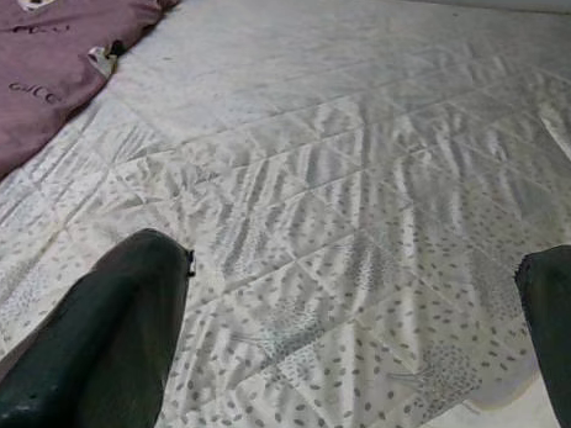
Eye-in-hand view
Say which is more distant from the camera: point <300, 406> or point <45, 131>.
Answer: Point <45, 131> sits farther back.
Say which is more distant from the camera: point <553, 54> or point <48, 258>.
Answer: Point <553, 54> sits farther back.
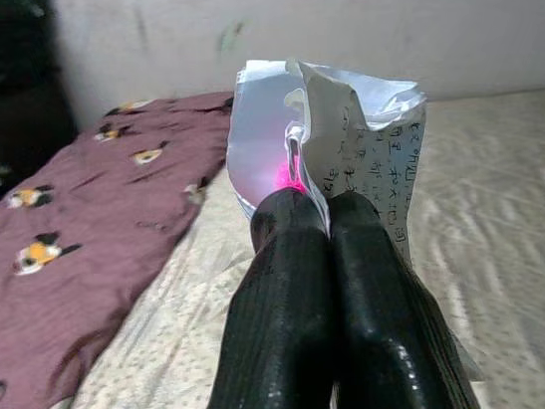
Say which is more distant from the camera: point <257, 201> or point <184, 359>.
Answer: Point <184, 359> sits farther back.
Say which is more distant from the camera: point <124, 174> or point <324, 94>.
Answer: Point <124, 174> sits farther back.
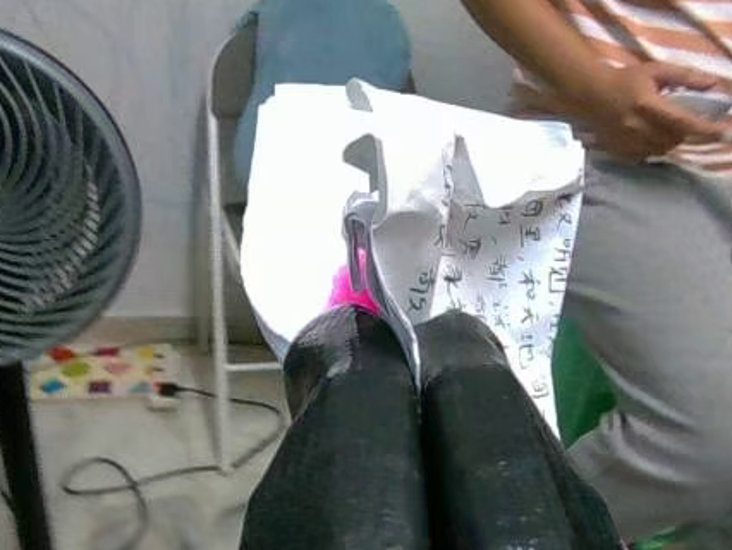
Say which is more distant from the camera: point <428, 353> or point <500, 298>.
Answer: Point <500, 298> sits farther back.
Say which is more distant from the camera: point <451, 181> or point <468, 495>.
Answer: Point <451, 181> sits farther back.
